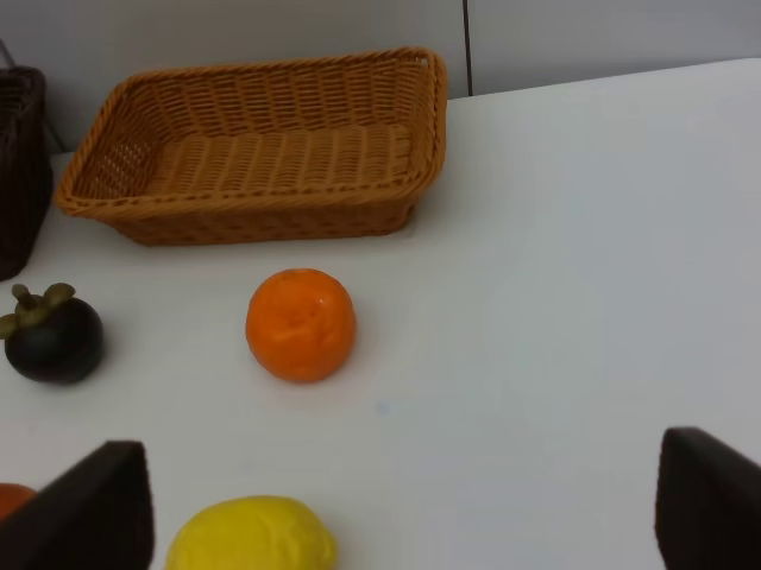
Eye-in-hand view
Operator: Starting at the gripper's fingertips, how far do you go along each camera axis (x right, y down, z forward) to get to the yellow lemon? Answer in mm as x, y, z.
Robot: (-57, 87, 225)
